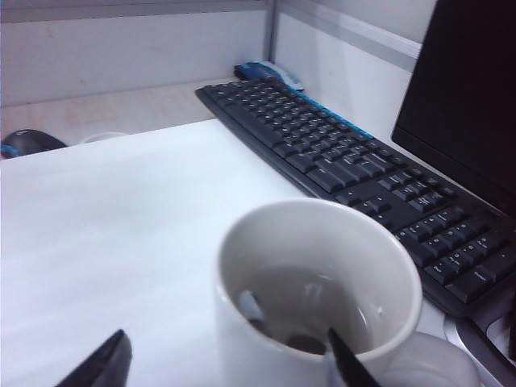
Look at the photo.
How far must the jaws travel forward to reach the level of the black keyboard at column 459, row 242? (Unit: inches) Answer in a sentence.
Projected onto the approach axis, the distance from the fingertips to the black keyboard at column 459, row 242 comes to 7.0 inches.

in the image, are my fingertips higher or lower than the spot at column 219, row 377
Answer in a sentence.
In the image, the fingertips appear higher than the spot at column 219, row 377.

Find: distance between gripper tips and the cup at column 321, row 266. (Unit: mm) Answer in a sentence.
The cup at column 321, row 266 lies roughly 105 millimeters from the fingertips.

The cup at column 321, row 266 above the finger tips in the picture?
Yes.

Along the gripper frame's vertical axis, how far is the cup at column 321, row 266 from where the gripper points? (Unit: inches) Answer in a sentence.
The up/down offset of the cup at column 321, row 266 from the tool axis, in the gripper's frame, is 2.0 inches down.

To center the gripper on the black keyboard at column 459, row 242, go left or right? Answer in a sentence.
The side of the gripper that the black keyboard at column 459, row 242 is on is the right.

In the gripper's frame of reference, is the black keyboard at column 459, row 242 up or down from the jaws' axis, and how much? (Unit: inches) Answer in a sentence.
In the tool frame, the vertical correction needed to align with the black keyboard at column 459, row 242 is 4.4 inches down.

